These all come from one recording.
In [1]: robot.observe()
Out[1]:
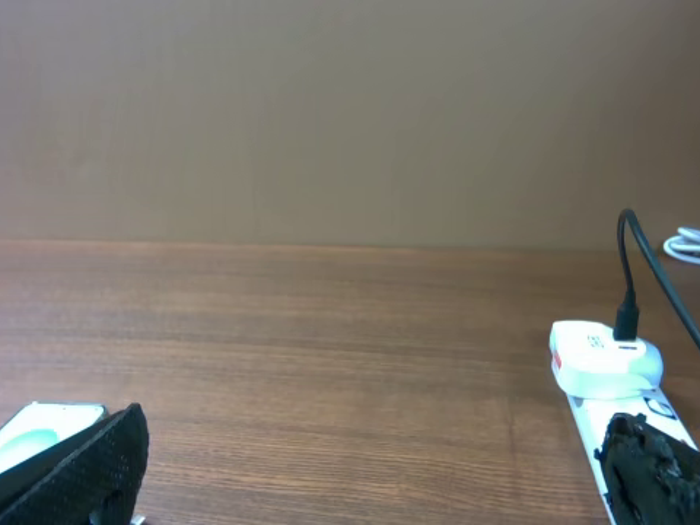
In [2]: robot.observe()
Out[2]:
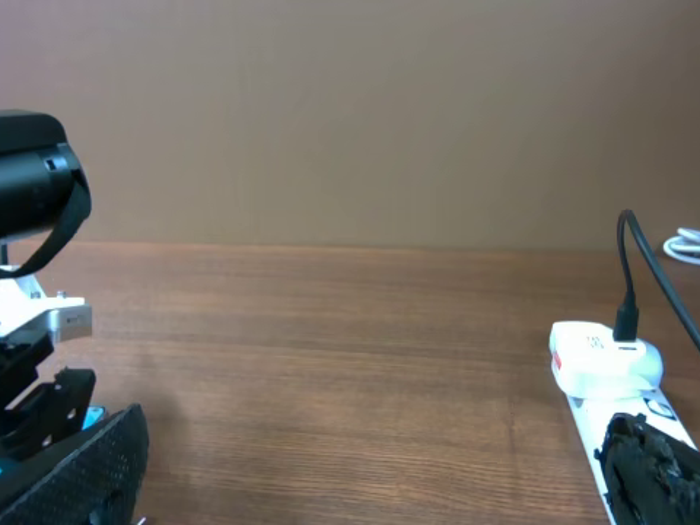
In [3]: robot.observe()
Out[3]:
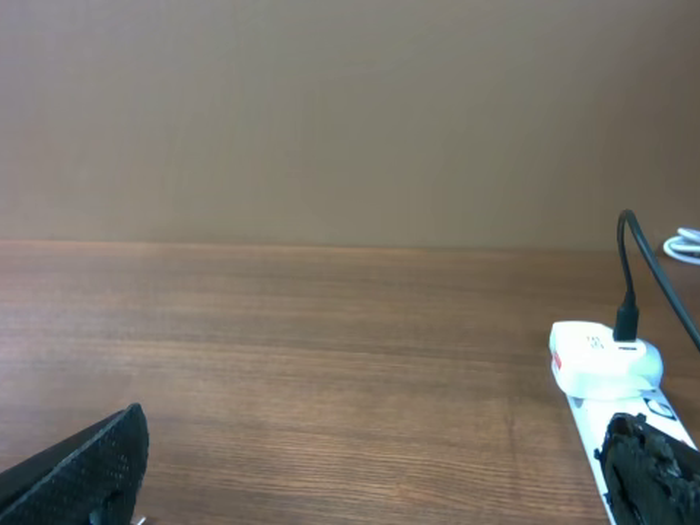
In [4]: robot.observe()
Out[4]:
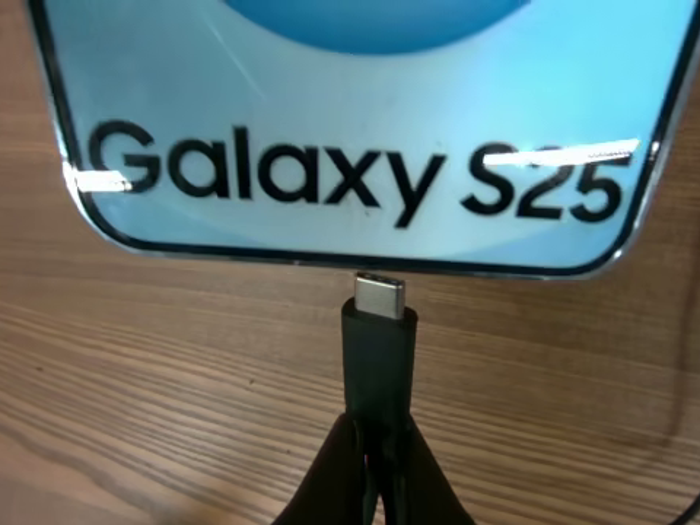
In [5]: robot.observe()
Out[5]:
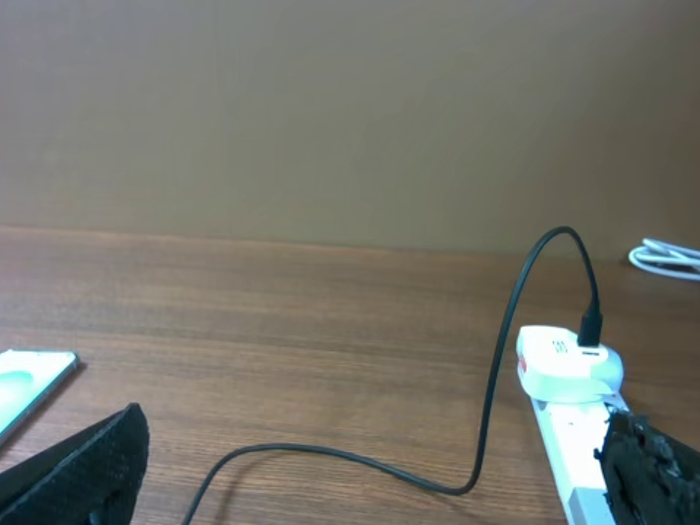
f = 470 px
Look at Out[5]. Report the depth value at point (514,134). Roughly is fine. 570 millimeters.
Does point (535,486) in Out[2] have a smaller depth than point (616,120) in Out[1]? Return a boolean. True
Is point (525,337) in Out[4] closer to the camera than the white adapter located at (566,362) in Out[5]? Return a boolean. True
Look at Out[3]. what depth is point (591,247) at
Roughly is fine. 613 millimeters.
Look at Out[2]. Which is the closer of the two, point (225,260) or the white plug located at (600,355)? The white plug located at (600,355).
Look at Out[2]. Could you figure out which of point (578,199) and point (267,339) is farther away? Point (578,199).
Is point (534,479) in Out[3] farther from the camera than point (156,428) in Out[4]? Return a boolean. False
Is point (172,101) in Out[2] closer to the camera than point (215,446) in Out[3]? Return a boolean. False
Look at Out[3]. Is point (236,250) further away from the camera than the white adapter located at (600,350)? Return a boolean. True
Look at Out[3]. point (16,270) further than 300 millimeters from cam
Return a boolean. True
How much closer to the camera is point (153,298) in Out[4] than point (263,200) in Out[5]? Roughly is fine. 285 millimeters.
